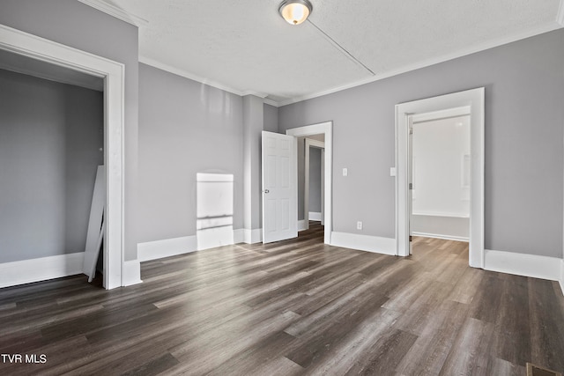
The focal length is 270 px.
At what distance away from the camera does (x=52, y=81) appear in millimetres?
3131

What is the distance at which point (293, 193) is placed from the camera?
539 cm

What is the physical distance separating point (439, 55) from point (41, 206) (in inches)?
203

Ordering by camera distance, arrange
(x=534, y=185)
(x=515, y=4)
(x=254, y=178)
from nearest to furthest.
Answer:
(x=515, y=4) < (x=534, y=185) < (x=254, y=178)

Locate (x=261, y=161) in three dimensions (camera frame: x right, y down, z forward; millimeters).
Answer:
(-388, -496, 5125)

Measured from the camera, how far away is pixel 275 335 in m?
1.87

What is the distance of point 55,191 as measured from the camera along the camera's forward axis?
3143 millimetres

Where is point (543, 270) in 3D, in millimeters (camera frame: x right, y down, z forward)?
(2838, 900, 2969)

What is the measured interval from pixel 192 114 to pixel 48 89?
1700 mm

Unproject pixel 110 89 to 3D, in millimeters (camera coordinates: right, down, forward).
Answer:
(-1685, -970, 2688)

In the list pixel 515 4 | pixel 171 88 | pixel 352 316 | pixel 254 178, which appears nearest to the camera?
pixel 352 316

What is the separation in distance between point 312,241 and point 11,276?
4.03 meters

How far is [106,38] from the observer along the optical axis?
267cm

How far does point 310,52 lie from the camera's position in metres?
3.49

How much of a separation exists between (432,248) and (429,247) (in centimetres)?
6

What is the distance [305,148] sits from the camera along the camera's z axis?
665 centimetres

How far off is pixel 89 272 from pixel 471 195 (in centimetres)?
461

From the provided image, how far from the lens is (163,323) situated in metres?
2.03

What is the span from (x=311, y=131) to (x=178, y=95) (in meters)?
2.35

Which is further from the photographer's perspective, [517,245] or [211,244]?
[211,244]

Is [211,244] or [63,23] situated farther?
[211,244]

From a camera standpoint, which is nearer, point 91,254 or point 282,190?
point 91,254

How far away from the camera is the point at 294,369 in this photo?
59.7 inches
